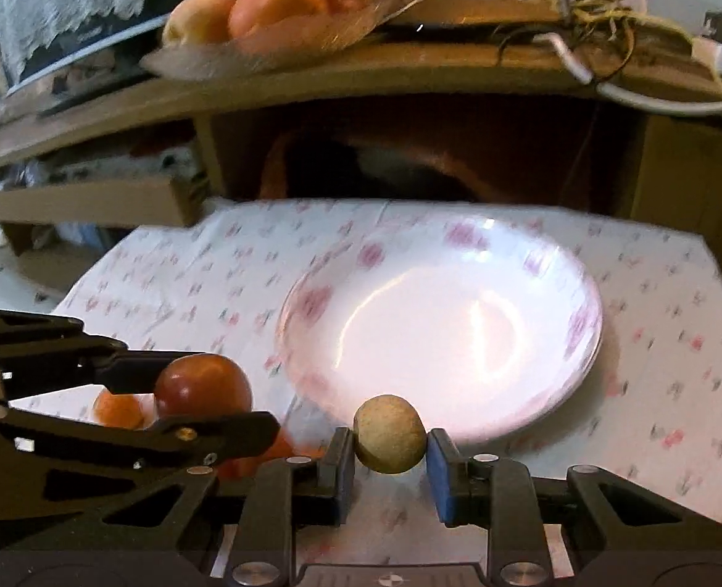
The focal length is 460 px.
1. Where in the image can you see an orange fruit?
117,410
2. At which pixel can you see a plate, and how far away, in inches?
545,263, 11 in
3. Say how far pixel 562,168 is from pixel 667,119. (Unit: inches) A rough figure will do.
roughly 7 in
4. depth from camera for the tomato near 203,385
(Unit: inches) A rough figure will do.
Estimated at 7 in.
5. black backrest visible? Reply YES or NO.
NO
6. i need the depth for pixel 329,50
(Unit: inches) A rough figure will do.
I'd say 14 in.
